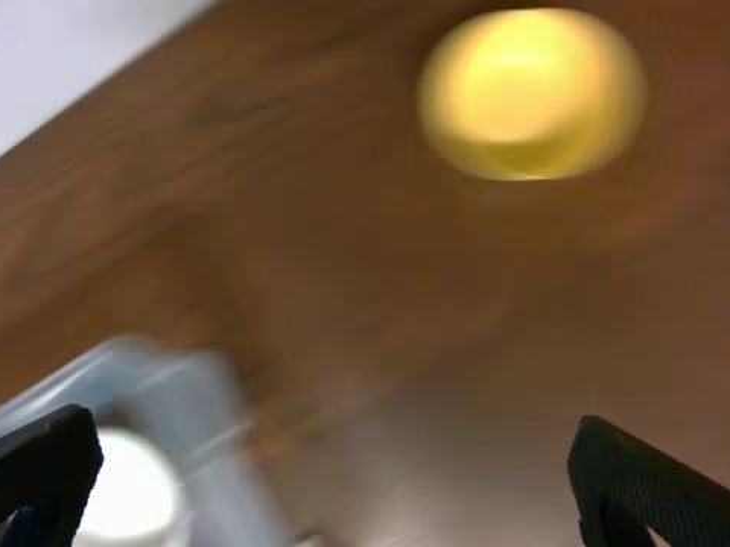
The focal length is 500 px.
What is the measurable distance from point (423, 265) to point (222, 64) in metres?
0.23

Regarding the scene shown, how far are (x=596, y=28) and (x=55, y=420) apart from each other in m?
0.43

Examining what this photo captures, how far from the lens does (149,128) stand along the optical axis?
0.40 meters

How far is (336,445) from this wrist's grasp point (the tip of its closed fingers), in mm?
305

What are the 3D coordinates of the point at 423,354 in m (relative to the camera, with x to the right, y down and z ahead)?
(0.044, 0.062, 0.382)

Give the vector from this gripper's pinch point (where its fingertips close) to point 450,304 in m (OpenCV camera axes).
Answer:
(0.072, -0.011, 0.288)

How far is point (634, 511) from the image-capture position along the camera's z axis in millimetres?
79

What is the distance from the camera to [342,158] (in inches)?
15.46

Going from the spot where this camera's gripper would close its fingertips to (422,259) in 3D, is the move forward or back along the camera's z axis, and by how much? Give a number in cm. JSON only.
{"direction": "forward", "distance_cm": 29.1}

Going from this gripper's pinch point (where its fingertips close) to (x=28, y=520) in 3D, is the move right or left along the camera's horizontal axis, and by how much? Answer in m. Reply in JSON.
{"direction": "left", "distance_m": 0.049}

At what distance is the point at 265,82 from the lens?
1.310 ft

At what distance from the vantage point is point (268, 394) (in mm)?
387

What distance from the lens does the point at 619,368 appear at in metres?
0.37

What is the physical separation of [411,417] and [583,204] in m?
0.20

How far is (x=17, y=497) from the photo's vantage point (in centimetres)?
6.9

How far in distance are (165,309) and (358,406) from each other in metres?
0.18

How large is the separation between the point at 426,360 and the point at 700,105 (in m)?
0.28

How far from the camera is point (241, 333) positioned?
39.1cm

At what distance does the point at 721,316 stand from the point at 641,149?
5.24 inches

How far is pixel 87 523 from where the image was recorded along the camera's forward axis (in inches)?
15.33

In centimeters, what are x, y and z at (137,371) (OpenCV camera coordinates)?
(-18.8, 8.1, 39.4)

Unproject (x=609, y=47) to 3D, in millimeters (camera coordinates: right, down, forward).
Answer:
(183, -170, 384)
